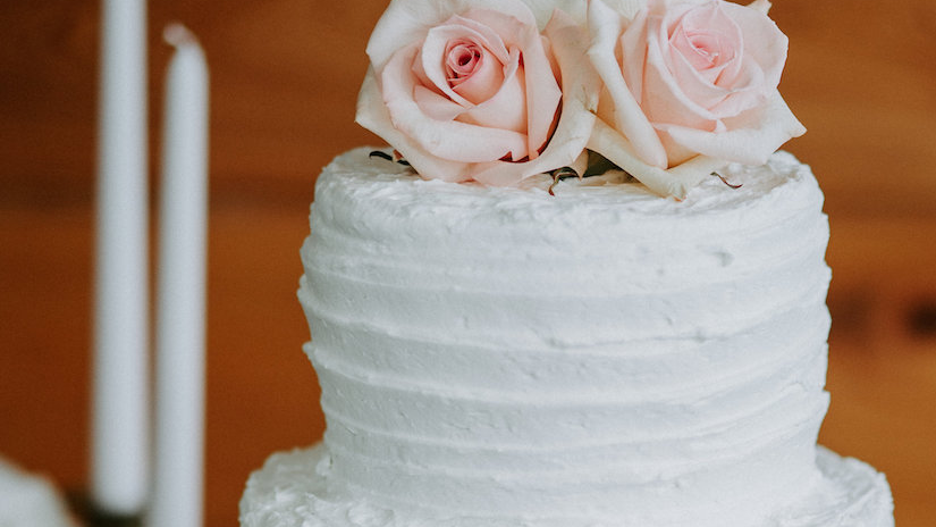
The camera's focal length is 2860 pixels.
What's the depth of the surface at (504, 34) in this frame? (Unit: centimeters) Reply in plain English.
In camera coordinates, the surface at (504, 34) has a depth of 85.0 cm.

Which of these two is further from the camera: the rose cake topper at (579, 47), the surface at (880, 66)? Reply in plain English.
In terms of distance to the camera, between the rose cake topper at (579, 47) and the surface at (880, 66) the larger belongs to the surface at (880, 66).

How far is the white taper candle at (178, 368) beyond the surface at (556, 241) as seen from the camera? (Unit: centimeters) Reply in plain English.
The difference in camera distance, the white taper candle at (178, 368) minus the surface at (556, 241), is 23.0 cm.

